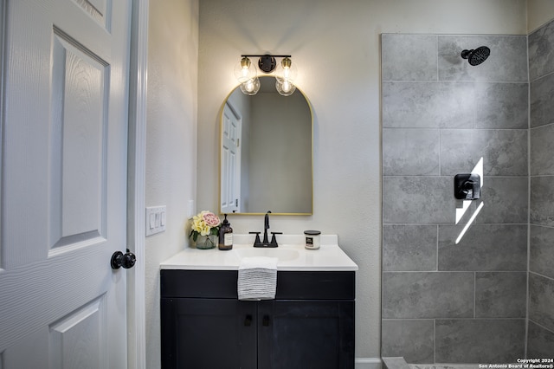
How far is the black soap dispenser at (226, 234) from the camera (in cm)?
157.3
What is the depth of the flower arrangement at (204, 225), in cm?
155.6
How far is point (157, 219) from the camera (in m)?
1.182
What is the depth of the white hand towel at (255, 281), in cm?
122.0
